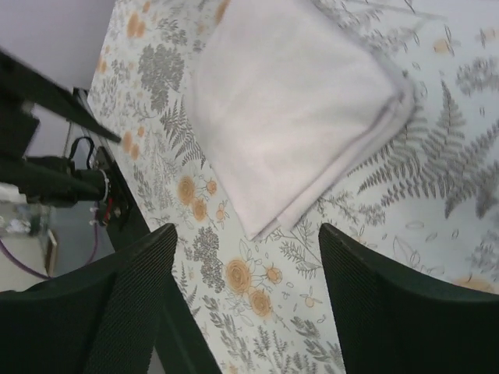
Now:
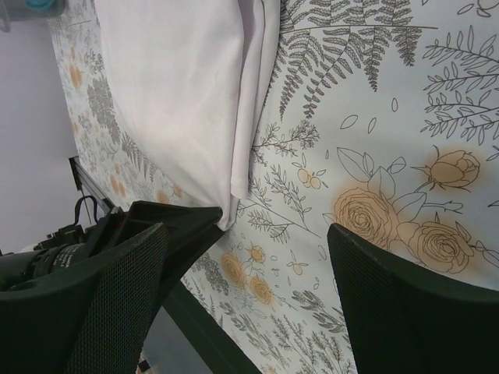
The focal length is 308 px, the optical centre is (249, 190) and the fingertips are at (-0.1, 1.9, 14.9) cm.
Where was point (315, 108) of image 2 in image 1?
[392, 202]
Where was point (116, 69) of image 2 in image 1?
[216, 64]
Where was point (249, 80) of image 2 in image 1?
[350, 156]
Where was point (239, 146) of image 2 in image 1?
[311, 193]
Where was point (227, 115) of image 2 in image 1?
[318, 169]
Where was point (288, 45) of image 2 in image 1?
[394, 150]
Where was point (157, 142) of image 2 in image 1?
[225, 145]
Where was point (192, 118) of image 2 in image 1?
[275, 148]
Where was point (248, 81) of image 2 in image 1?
[349, 156]
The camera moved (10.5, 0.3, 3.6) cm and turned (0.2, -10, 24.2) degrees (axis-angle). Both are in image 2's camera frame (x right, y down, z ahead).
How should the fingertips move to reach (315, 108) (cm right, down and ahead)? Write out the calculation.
Same point in image 1: (392, 202)
Lens distortion: small
With the camera's turn undone = (392, 202) rotated by (-0.2, 10, -24.2) degrees = (454, 126)
Parallax in x = 454 - 315 = 139 px
Pixels from centre = 454 - 249 = 205 px
Depth = (focal length * move right - pixels from centre * move ahead) / parallax = (308 * 10.5 - 205 * 3.6) / 139 = (3234 - 738) / 139 = 2496 / 139 = 18.0 cm
Right of the camera = (x - centre x) * depth / focal length = (315 - 249) * 18.0 / 308 = 3.9 cm
Down from the camera = (y - centre y) * depth / focal length = (108 - 190) * 18.0 / 308 = -4.8 cm
Offset = (right, down, depth) - fingertips = (3.9, -4.8, 18.0) - (-0.1, 1.9, 14.9) = (4.0, -6.7, 3.1) cm
Would closing now pinch that exact spot? no
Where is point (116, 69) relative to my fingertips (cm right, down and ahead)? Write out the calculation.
Same point in image 1: (216, 64)
Lens distortion: small
With the camera's turn undone = (216, 64) rotated by (-0.2, 10, -24.2) degrees = (221, 80)
Parallax in x = 221 - 116 = 105 px
Pixels from centre = 221 - 249 = -28 px
Depth = (focal length * move right - pixels from centre * move ahead) / parallax = (308 * 10.5 - (-28) * 3.6) / 105 = (3234 - (-100.8)) / 105 = 3334.8 / 105 = 31.8 cm
Right of the camera: about -13.9 cm
Down from the camera: about -12.6 cm
Offset = (right, down, depth) - fingertips = (-13.9, -12.6, 31.8) - (-0.1, 1.9, 14.9) = (-13.8, -14.5, 16.9) cm
Would closing now pinch that exact spot? no
